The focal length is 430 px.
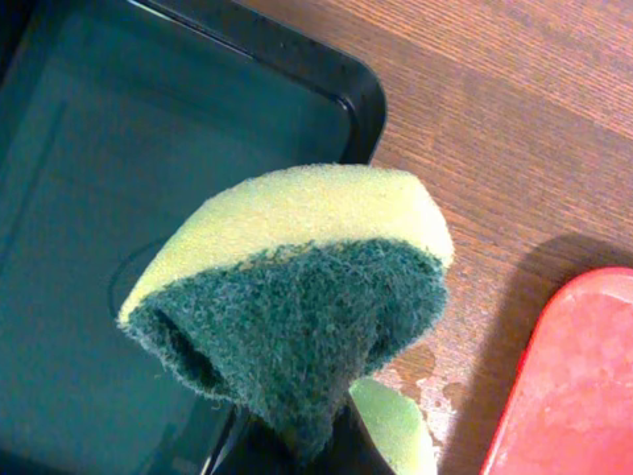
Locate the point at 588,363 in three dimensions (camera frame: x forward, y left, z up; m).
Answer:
(0.259, -0.164, -0.076)

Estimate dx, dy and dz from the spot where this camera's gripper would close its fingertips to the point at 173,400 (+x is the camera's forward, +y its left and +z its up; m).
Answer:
(0.132, 0.074, -0.053)

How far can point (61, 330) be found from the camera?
21.9 centimetres

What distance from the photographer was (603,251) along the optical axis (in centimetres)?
26.2

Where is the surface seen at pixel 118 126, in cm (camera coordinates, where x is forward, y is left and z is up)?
(22.1, 10.4, 5.8)

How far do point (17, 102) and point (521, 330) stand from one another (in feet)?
0.997

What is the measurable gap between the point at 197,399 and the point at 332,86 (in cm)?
18.2

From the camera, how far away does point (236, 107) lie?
229mm

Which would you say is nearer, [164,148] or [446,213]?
[164,148]

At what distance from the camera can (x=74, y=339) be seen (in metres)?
0.220

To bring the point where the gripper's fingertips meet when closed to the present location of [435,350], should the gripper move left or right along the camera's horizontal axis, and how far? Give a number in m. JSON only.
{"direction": "right", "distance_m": 0.071}

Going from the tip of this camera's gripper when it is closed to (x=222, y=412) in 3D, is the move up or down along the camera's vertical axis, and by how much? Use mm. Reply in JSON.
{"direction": "down", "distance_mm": 61}

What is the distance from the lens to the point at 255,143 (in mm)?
231

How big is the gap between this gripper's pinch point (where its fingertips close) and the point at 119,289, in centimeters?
16.3

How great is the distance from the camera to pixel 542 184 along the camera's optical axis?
0.839 ft

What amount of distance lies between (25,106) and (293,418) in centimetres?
22.9

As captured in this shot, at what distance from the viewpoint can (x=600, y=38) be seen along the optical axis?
0.259m

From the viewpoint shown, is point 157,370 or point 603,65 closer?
point 157,370

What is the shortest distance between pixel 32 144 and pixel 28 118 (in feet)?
0.045

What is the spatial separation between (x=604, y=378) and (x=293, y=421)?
0.888 ft

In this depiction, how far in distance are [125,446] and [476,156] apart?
0.252m

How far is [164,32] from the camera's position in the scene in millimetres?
223

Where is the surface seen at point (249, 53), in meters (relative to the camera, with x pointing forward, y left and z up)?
(0.227, 0.036, 0.098)

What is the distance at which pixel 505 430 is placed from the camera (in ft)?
0.824

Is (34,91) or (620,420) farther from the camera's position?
(620,420)
